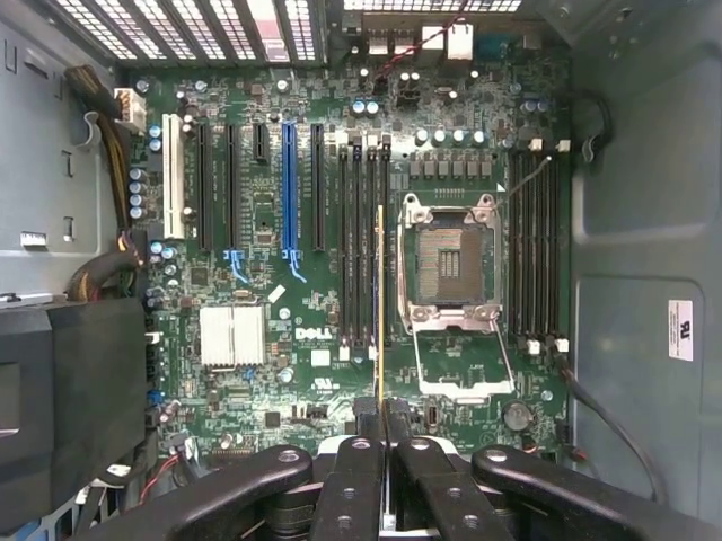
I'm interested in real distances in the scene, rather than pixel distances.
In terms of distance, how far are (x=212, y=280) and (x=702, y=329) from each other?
0.294 m

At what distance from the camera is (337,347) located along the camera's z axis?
0.328 m

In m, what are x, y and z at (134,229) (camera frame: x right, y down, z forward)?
(-0.154, -0.032, 0.303)

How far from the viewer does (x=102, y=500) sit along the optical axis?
28.1cm

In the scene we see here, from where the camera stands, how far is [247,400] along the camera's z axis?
32.7cm

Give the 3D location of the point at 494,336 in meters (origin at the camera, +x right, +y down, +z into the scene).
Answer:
(0.101, 0.045, 0.331)

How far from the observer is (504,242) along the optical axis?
0.328 meters

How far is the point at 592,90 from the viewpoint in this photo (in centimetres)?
30.1

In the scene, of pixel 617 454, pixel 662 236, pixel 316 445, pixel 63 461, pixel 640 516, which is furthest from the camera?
pixel 316 445

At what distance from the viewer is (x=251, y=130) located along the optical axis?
321mm

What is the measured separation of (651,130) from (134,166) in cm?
33.3

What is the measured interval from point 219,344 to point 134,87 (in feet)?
0.639

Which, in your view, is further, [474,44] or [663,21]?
[474,44]

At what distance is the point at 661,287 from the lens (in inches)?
9.38

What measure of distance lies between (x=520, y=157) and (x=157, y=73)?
0.886ft

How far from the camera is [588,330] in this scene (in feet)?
1.025

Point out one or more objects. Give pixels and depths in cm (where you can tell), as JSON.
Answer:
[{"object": "motherboard", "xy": [260, 383], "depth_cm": 32.7}, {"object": "black cable", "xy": [610, 424]}, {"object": "gpu", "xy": [380, 293]}, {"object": "open CPU socket", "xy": [449, 265], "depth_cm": 32.6}]

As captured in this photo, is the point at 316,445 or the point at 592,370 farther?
the point at 316,445
